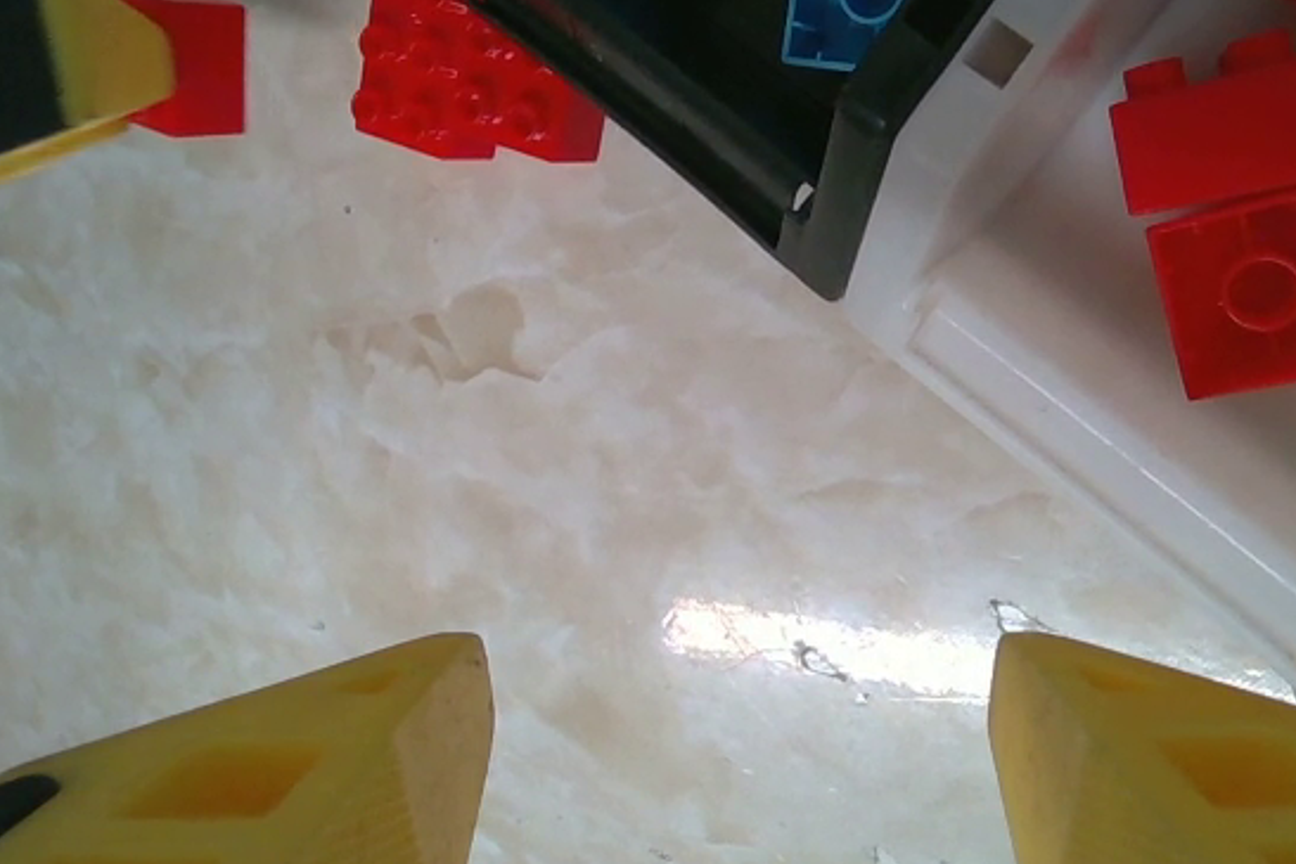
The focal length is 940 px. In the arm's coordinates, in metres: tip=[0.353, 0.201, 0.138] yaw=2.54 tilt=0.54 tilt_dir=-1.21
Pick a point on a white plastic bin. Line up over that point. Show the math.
White plastic bin: at (1112, 455)
Going straight down, the gripper lands at: (962, 436)
Offset right in the image ≈ 0.029 m
Offset up in the image ≈ 0.003 m
Image right, in the arm's axes = (cos(yaw), sin(yaw)) = (cos(2.54), sin(2.54)) = (-0.824, 0.566)
Image up, in the arm's axes = (-sin(yaw), cos(yaw)) = (-0.566, -0.824)
Move = offset right × image right + offset up × image up = 0.029 × (-0.824, 0.566) + 0.003 × (-0.566, -0.824) = (-0.026, 0.014) m
Goal = tip + move = (0.353, 0.201) + (-0.026, 0.014) = (0.327, 0.215) m
Distance to move = √((-0.026)² + 0.014²) = 0.030 m
Lined up before the move (within 0.02 m)? 0.030 ≥ 0.02, so no
